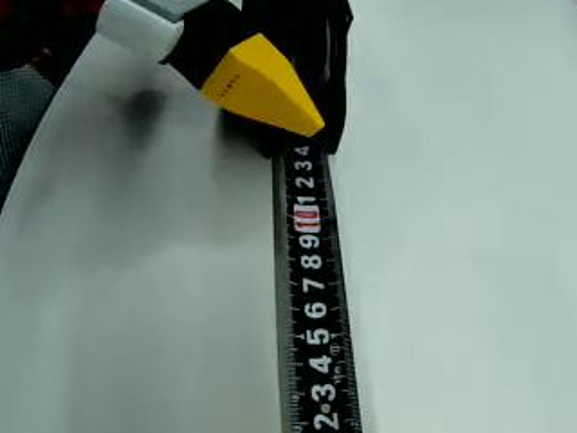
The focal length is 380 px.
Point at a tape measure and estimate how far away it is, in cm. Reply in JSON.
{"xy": [318, 370], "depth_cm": 12.2}
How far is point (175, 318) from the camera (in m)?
0.149
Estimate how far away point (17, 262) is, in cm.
16.0
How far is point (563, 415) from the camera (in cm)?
13.1
